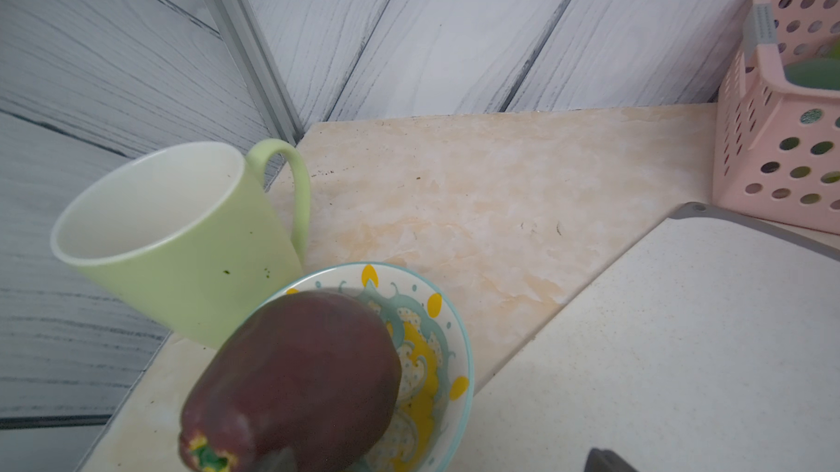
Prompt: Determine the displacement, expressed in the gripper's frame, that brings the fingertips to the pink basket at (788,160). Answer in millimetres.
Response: Right by 226 millimetres, up by 60 millimetres, forward by 139 millimetres.

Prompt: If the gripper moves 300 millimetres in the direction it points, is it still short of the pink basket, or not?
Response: No.

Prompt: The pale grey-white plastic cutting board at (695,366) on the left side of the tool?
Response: No.

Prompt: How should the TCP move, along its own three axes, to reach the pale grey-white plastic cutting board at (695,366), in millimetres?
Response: Right by 141 millimetres, down by 26 millimetres, forward by 62 millimetres.

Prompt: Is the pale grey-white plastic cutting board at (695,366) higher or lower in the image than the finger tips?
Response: Higher.

